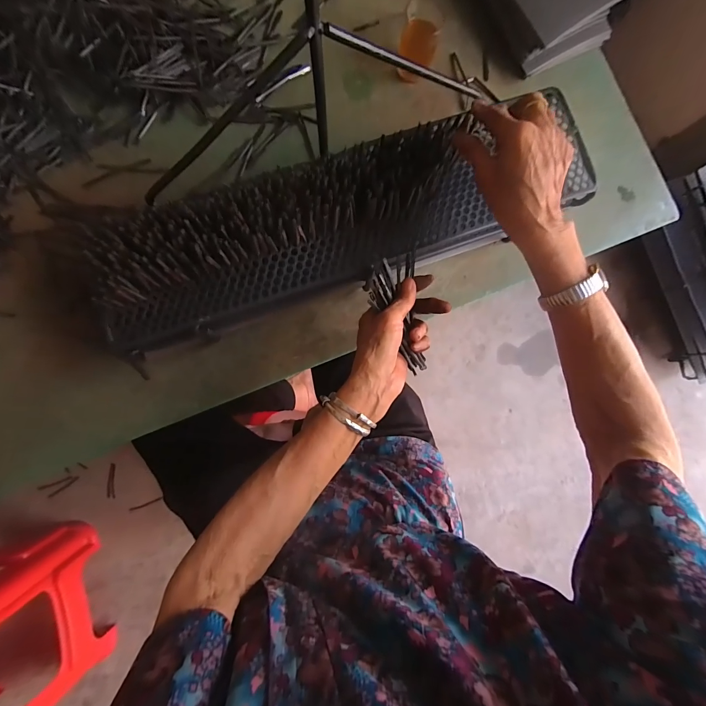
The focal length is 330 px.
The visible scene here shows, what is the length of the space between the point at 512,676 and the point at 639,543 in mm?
120

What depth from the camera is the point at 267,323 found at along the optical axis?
1.497 feet

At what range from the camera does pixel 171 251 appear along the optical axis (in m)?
0.352

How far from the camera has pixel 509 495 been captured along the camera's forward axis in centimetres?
110.6

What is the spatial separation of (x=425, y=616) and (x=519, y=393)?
102.6 cm

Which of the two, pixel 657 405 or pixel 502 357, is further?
pixel 502 357

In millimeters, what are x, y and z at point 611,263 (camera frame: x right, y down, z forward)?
(934, -324, 1207)

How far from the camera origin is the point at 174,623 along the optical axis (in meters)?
0.251

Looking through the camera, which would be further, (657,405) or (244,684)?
(657,405)

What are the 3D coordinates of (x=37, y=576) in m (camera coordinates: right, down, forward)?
(-0.791, 0.562, 0.836)

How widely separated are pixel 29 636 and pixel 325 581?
1.368 meters

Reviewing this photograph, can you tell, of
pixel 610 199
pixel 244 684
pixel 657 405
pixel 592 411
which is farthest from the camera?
pixel 610 199

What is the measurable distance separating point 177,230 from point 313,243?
0.478ft

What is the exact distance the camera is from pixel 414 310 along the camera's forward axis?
0.368 meters

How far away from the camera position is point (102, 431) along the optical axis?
455 mm

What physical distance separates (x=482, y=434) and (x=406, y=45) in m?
1.028

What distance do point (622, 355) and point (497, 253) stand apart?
0.801 ft

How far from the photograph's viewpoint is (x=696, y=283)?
1.231 metres

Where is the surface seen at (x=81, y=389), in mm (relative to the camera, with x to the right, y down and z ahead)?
(-360, 48, 442)

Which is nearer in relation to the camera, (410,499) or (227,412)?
(410,499)

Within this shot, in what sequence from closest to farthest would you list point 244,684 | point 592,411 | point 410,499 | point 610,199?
point 244,684 < point 592,411 < point 410,499 < point 610,199

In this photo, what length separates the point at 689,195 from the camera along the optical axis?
3.795ft

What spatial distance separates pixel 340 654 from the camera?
0.222 m
